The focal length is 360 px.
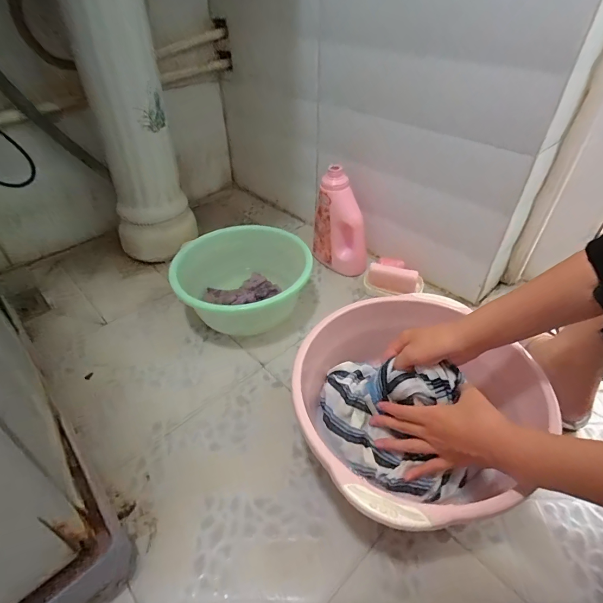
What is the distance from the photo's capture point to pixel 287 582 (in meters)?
0.398

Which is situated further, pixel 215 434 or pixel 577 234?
pixel 577 234

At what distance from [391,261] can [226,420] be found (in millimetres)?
468

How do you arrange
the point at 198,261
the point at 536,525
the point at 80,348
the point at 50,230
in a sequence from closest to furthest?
the point at 536,525
the point at 80,348
the point at 198,261
the point at 50,230

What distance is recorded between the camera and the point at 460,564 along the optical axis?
40.7 centimetres

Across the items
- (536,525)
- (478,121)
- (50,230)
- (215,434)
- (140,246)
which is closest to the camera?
(536,525)

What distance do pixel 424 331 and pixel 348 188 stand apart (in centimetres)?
41.9

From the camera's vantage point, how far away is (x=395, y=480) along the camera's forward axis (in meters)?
0.448

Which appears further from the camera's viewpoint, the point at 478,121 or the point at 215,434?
the point at 478,121

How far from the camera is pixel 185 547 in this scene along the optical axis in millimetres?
426

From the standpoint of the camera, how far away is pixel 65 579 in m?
0.340

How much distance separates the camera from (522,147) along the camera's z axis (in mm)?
553

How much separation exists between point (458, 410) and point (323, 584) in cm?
24.2

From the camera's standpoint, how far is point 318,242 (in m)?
0.859

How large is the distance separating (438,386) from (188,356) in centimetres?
44.0

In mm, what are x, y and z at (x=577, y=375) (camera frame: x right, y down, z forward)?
(367, 99, 480)

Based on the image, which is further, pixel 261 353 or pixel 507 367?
pixel 261 353

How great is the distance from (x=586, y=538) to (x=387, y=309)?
0.364 m

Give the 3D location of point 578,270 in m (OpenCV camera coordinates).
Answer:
(0.259, -0.029, 0.338)

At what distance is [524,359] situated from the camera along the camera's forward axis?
45.9cm

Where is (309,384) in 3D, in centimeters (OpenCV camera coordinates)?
(1.1, 12.2, 53.6)

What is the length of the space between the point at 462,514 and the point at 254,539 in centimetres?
24.4

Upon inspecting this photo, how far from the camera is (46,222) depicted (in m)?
1.042
